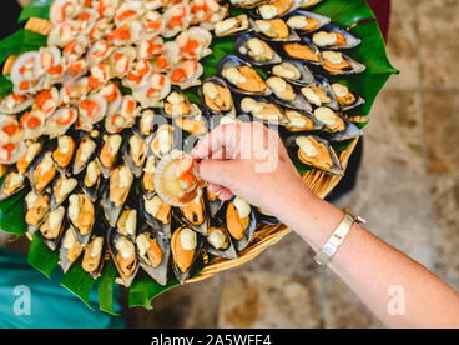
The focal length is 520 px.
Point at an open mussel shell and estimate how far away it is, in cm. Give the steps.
Pixel: (122, 255)
Opposite edges: (112, 228), (131, 283)
Size in the image = √((131 - 112)² + (283 - 228)²) = 58 px
Actual size ≈ 6.1 cm
Depth = focal length · actual size / size in the image = 520 · 6.1 / 58 = 54.7 cm
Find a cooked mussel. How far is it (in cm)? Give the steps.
Pixel: (116, 191)
Opposite edges: (109, 221), (125, 164)
Size in the image = √((125 - 109)² + (221 - 164)²) = 59 px
Actual size ≈ 6.5 cm
Depth = focal length · actual size / size in the image = 520 · 6.5 / 59 = 57.3 cm
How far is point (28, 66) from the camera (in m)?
0.623
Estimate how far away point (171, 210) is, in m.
0.557
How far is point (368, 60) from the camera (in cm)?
56.4
